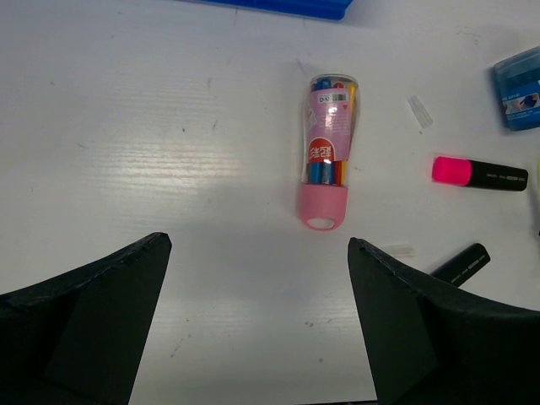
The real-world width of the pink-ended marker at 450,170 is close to 2.6 centimetres.
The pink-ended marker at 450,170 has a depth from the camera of 32.5 centimetres.
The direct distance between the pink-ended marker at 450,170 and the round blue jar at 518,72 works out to 10.7 centimetres.
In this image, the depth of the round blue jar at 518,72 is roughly 30.6 centimetres.
